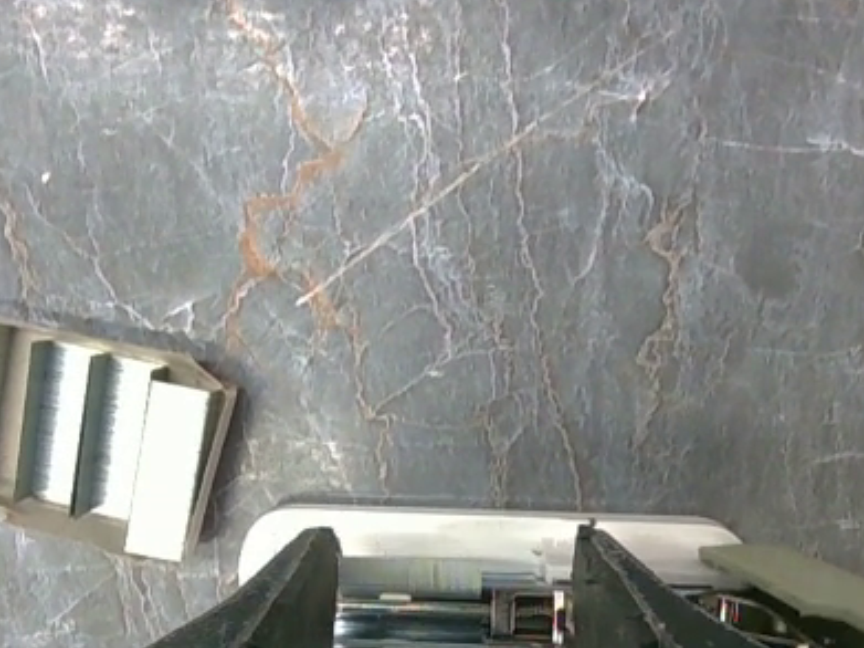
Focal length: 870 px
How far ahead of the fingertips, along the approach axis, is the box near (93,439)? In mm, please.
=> 37 mm.
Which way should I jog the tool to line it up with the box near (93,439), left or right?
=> Left.
